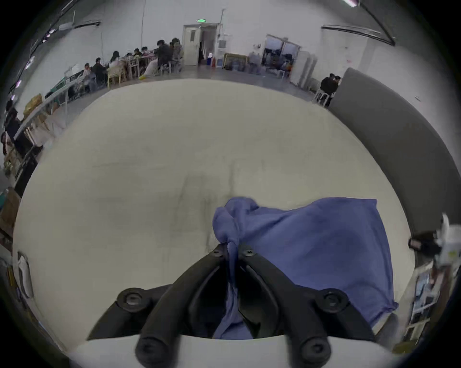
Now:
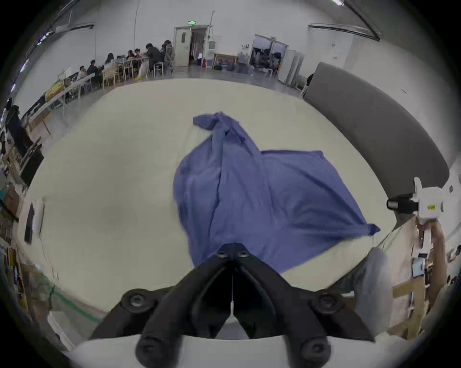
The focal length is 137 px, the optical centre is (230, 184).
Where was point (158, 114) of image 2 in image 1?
[142, 139]
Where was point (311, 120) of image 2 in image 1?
[346, 143]
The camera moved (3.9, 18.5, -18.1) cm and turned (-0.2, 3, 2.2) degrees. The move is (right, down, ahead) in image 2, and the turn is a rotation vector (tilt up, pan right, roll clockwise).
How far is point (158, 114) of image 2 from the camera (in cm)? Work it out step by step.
Same point in image 1: (142, 139)
Lens distortion: too large to triangulate
Depth by eye ≈ 48.6 cm
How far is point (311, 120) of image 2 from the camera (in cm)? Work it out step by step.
Same point in image 1: (346, 143)
Lens distortion: too large to triangulate
Depth by eye ≈ 74.5 cm
